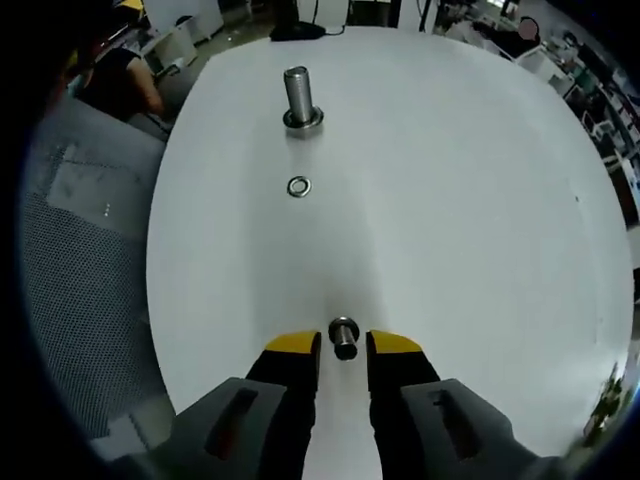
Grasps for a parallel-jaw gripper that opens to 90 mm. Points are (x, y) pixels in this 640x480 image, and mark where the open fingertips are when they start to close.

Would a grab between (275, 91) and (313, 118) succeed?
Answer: Yes

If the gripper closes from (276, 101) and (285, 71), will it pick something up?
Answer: No

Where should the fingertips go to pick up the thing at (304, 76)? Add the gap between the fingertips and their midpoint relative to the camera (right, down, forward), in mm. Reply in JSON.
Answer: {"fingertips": [[268, 106], [331, 94]], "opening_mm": 54, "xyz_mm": [-29, -117, 148]}

